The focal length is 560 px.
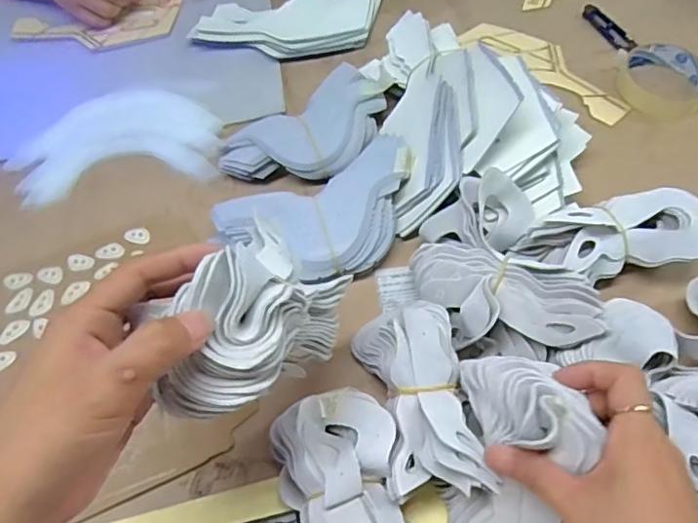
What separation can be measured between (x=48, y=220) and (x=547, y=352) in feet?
1.500

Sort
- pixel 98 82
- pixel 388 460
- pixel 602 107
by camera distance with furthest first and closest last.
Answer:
pixel 98 82 > pixel 602 107 > pixel 388 460

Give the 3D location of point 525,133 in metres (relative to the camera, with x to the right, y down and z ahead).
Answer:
(0.146, -0.105, 0.462)

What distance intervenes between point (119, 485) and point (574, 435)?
0.307 m

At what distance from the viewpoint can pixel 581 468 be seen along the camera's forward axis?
0.984ft

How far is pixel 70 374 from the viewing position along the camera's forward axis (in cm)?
22.5

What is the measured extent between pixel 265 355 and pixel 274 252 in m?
0.092

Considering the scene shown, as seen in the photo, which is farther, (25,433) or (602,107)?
(602,107)

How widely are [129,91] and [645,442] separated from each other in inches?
22.93

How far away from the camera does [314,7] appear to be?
663 mm

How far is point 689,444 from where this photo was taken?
1.161 feet

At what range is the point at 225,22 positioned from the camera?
2.185 feet

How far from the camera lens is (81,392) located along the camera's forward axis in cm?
22.1

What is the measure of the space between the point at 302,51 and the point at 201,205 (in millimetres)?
220

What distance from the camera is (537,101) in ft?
1.555

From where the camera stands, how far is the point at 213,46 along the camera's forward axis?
25.66 inches

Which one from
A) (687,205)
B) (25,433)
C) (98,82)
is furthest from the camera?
(98,82)

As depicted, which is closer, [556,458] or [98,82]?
[556,458]

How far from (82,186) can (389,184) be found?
0.306m

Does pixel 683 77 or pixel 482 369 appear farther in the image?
pixel 683 77

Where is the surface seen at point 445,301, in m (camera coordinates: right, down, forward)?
(0.071, 0.029, 0.414)

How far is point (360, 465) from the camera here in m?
0.340

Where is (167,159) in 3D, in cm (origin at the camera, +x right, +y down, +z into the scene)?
(-18.1, -10.2, 55.8)
